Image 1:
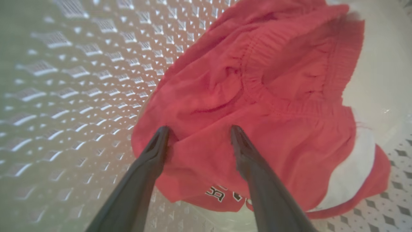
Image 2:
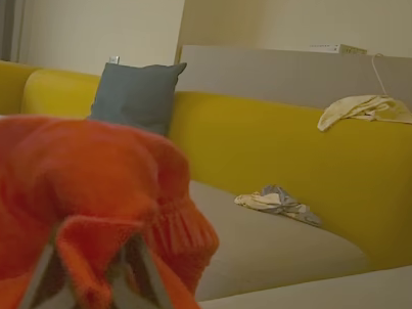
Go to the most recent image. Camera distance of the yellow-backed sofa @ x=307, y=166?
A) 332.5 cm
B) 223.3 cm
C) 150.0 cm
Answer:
C) 150.0 cm
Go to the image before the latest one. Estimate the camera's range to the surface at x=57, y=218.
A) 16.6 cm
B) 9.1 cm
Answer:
B) 9.1 cm
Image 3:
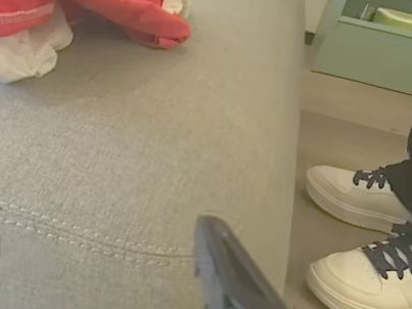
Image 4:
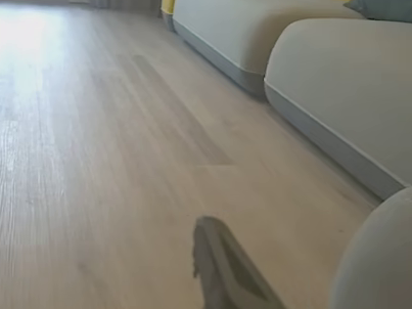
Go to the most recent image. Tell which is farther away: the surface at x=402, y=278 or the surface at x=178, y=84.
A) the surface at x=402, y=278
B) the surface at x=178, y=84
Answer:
B) the surface at x=178, y=84
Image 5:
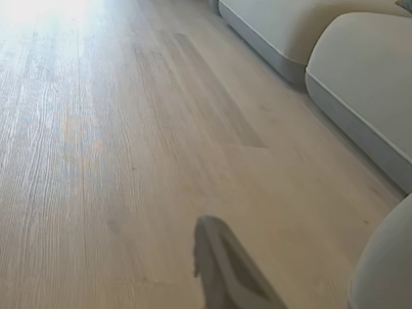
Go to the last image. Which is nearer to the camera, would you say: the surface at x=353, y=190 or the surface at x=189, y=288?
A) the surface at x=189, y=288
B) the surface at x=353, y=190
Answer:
A) the surface at x=189, y=288
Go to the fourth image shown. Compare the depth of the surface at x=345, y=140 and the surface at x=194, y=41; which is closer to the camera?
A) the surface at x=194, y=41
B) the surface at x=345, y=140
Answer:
B) the surface at x=345, y=140
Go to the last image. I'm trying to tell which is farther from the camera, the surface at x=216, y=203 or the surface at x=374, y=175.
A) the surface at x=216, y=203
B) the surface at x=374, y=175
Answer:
B) the surface at x=374, y=175
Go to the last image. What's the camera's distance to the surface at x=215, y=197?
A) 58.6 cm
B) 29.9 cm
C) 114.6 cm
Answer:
C) 114.6 cm
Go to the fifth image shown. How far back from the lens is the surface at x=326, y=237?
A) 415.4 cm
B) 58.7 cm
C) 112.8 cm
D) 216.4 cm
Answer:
C) 112.8 cm
